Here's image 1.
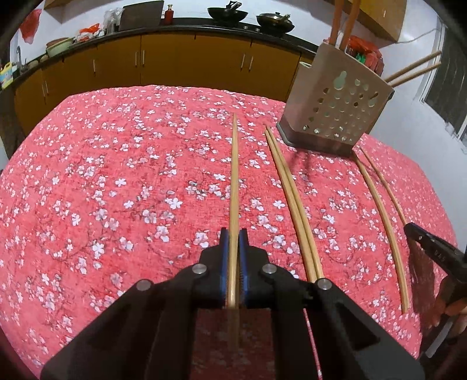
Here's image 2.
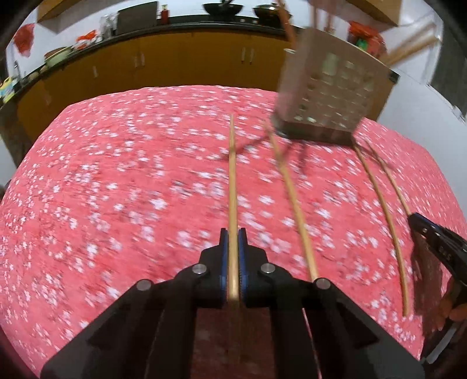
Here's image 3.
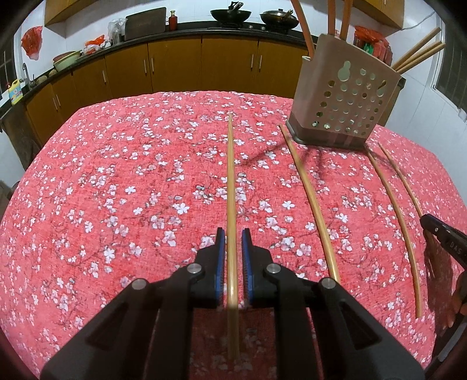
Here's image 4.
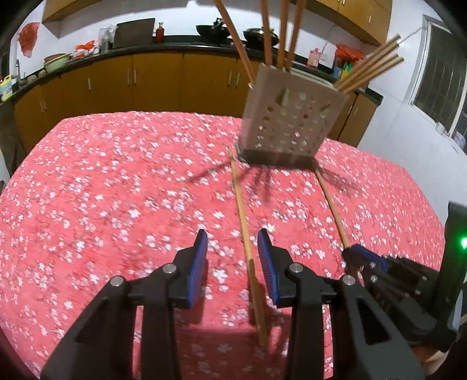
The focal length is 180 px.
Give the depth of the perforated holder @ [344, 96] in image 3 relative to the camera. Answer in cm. 15.9 cm
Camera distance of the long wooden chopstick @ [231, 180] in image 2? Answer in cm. 15.6 cm
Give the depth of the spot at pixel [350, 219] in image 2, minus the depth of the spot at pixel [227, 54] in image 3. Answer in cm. -81.9 cm
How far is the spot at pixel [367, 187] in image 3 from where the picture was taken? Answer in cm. 17.6 cm
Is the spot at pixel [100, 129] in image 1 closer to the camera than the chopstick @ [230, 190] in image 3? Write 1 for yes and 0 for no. 0
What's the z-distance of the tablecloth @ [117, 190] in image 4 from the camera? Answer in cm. 18.5 cm
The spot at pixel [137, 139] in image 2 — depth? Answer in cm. 18.8 cm
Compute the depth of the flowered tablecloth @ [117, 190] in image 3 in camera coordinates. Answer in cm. 14.9 cm
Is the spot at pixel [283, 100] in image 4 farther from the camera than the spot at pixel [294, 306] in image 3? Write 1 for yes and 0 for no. 1
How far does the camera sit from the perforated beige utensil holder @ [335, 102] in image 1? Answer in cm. 17.3 cm
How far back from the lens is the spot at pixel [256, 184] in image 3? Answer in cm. 16.6 cm
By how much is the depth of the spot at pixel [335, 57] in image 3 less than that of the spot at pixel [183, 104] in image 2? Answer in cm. 12.4 cm
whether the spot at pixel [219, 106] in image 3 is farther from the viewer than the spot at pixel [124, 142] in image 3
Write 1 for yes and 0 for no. 1
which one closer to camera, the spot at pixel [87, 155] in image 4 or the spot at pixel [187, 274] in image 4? the spot at pixel [187, 274] in image 4
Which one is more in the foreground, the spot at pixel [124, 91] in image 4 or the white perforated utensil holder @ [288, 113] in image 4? the white perforated utensil holder @ [288, 113] in image 4
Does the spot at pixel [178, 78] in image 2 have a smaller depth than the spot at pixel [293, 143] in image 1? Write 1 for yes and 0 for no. 0
